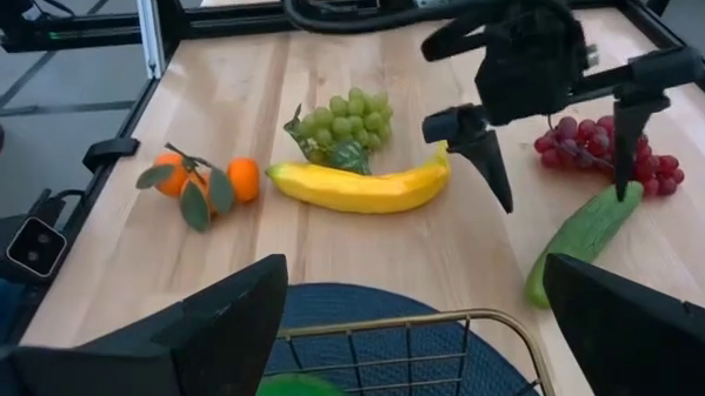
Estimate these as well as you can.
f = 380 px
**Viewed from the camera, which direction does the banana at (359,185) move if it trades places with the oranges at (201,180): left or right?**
Left.

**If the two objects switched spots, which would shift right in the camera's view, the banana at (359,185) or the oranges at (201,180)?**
The oranges.

